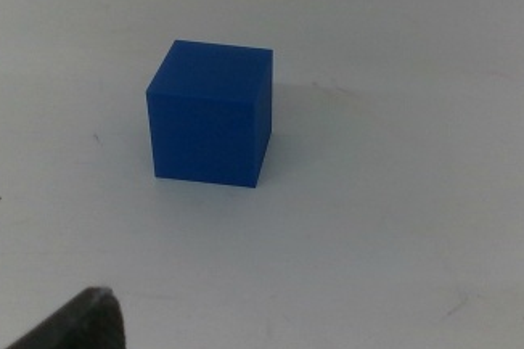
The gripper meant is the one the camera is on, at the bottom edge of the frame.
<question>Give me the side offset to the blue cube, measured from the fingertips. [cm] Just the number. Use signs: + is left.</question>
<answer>5.4</answer>
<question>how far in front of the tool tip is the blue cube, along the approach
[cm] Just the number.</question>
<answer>22.5</answer>
